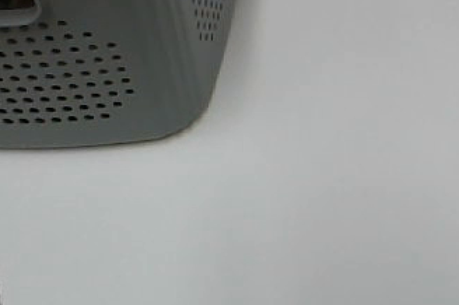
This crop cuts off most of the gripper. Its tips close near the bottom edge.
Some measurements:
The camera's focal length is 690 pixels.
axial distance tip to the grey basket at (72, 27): 26.5 cm
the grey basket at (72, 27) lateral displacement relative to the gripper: left by 9.9 cm
